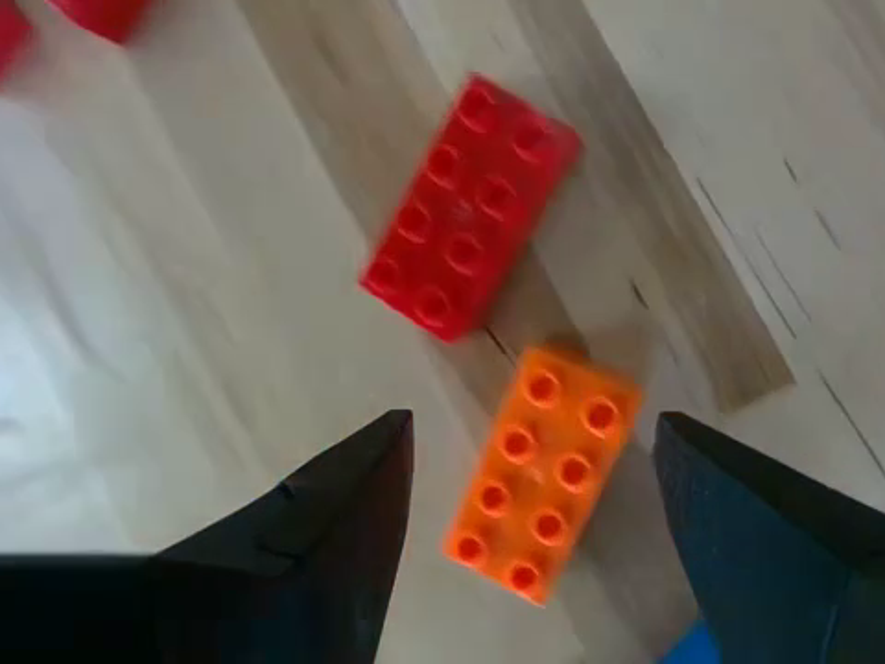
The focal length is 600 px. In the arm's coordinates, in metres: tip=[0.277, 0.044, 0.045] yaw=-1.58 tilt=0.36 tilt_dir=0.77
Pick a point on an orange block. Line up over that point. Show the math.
Orange block: at (570, 406)
Going straight down, the gripper lands at: (577, 394)
Error right in the picture ≈ -0.002 m
Error up in the picture ≈ -0.004 m
Picture right, in the arm's axes = (cos(yaw), sin(yaw)) = (cos(-1.58), sin(-1.58)) = (-0.009, -1.000)
Picture up, in the arm's axes = (-sin(yaw), cos(yaw)) = (1.000, -0.009)
Move = error right · picture right + error up · picture up = -0.002 · (-0.009, -1.000) + (-0.004) · (1.000, -0.009) = (-0.004, 0.002) m
New position = tip + move = (0.277, 0.044) + (-0.004, 0.002) = (0.273, 0.046) m
Length of the move = √((-0.004)² + 0.002²) = 0.004 m
Lined up before the move (within 0.02 m)? 0.004 < 0.02, so yes
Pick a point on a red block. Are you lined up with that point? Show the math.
Red block: at (506, 150)
Going straight down, the gripper lands at: (577, 394)
Error right in the picture ≈ -0.019 m
Error up in the picture ≈ 0.062 m
Picture right, in the arm's axes = (cos(yaw), sin(yaw)) = (cos(-1.58), sin(-1.58)) = (-0.009, -1.000)
Picture up, in the arm's axes = (-sin(yaw), cos(yaw)) = (1.000, -0.009)
Move = error right · picture right + error up · picture up = -0.019 · (-0.009, -1.000) + 0.062 · (1.000, -0.009) = (0.062, 0.018) m
New position = tip + move = (0.277, 0.044) + (0.062, 0.018) = (0.339, 0.062) m
Length of the move = √(0.062² + 0.018²) = 0.065 m
Lined up (within 0.02 m)? 0.065 ≥ 0.02, so no
